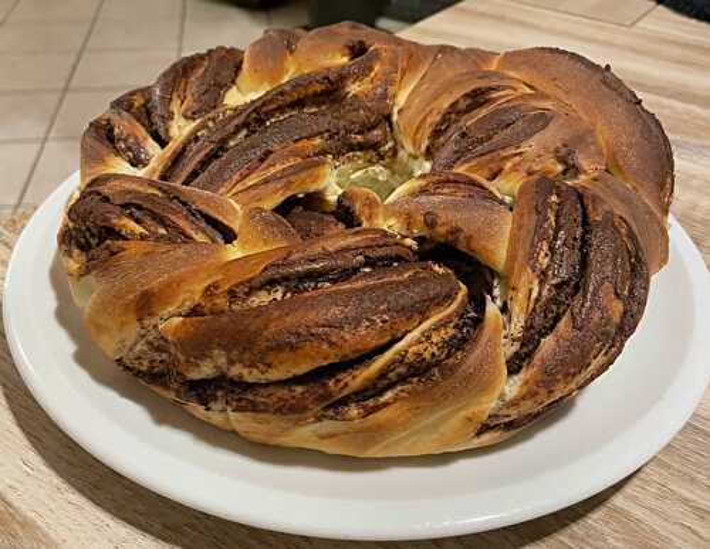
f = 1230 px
Taking its longest dimension, the braided bread wreath @ (369, 236) measures about 25.0 centimeters.
Relative to the camera, the braided bread wreath @ (369, 236) sits at a depth of 49.8 centimeters.
